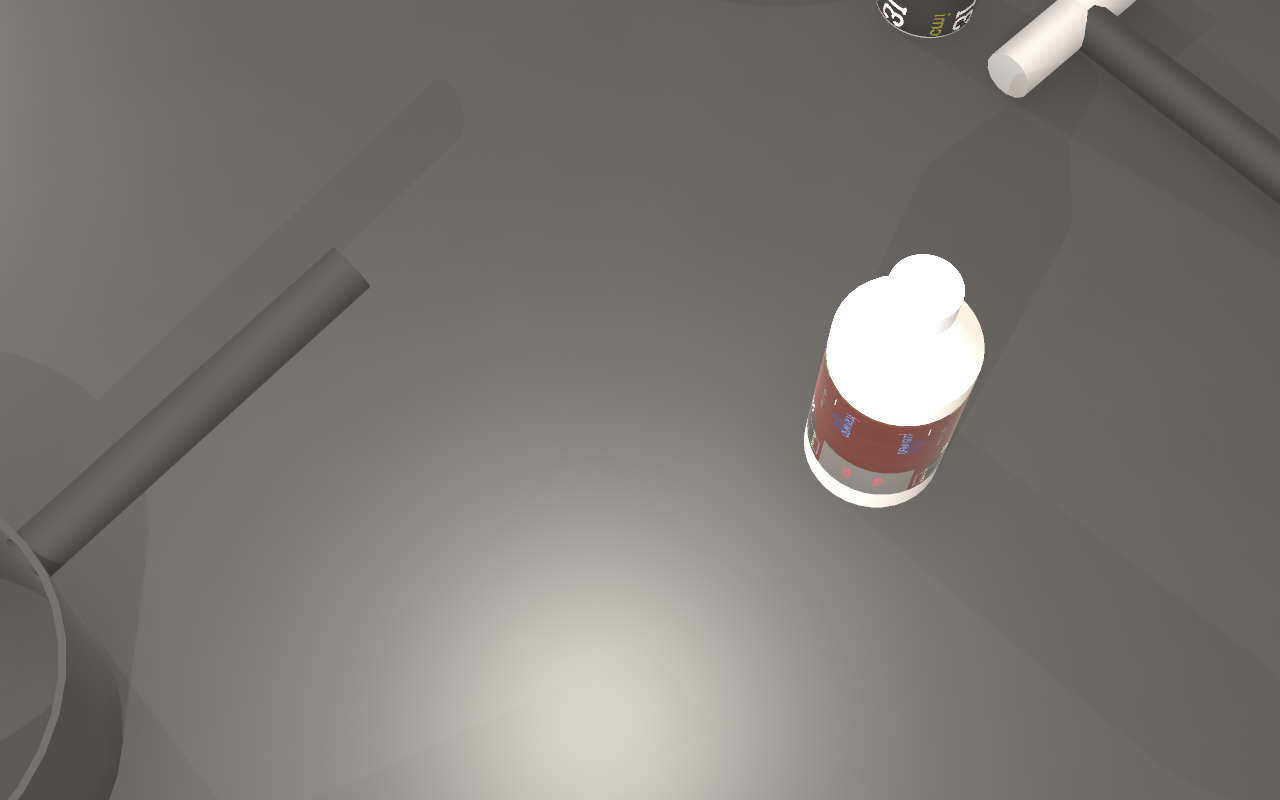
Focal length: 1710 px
Is it the bottle located at <893, 383> or pixel <934, 73> that's farther from the camera?
[a] pixel <934, 73>
[b] the bottle located at <893, 383>

a

Kindly provide the distance between the bottle located at <893, 383> and pixel <857, 267>.
[a] 11.3 cm
[b] 16.3 cm
[c] 23.5 cm
[d] 7.8 cm

b

What distance separates pixel <33, 743> from the camera?
[a] 18.8 cm
[b] 36.8 cm
[c] 71.9 cm
[d] 140.8 cm

c

Distance of pixel <996, 427> from the lens?
[a] 52.8 cm
[b] 79.8 cm

b

Tell me the depth offset from pixel <284, 292> to pixel <1002, 309>.
[a] 13.9 cm
[b] 7.2 cm

a

So how far away from us is pixel <999, 67> in this picture?
[a] 160.8 cm
[b] 87.2 cm
[c] 296.4 cm
[d] 47.3 cm

b

How far from the camera would you say pixel <857, 267> is?
[a] 53.7 cm
[b] 83.5 cm

b

Estimate the real-world distance between pixel <934, 73> and pixel <284, 292>.
[a] 37.9 cm
[b] 66.8 cm

a

